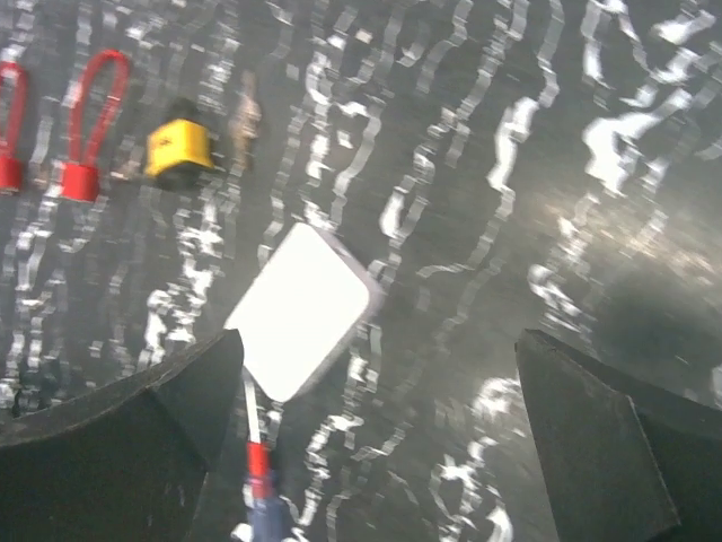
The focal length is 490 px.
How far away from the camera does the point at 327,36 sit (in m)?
0.337

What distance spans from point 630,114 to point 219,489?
37.8 cm

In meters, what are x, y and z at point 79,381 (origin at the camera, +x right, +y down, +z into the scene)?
(-0.268, 0.105, 0.475)

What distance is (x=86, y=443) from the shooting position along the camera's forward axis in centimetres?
7.4

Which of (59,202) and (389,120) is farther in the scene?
(59,202)

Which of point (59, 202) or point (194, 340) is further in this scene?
point (59, 202)

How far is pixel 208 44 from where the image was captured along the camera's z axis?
1.295 feet

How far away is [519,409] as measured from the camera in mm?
269

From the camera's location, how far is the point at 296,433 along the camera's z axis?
1.134ft

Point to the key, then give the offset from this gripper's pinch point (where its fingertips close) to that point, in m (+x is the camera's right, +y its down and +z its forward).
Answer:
(244, 113), offset (-0.093, -0.139, 0.225)

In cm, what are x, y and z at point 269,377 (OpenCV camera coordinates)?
(-6.1, 7.1, 33.0)

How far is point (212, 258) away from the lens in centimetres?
38.9

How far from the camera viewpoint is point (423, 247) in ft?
0.982

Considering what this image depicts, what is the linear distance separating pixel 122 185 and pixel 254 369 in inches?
8.99

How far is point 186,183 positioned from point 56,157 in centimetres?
20.2

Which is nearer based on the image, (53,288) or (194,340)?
(194,340)

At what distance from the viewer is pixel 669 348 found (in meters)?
0.232

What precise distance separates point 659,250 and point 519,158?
0.286 feet
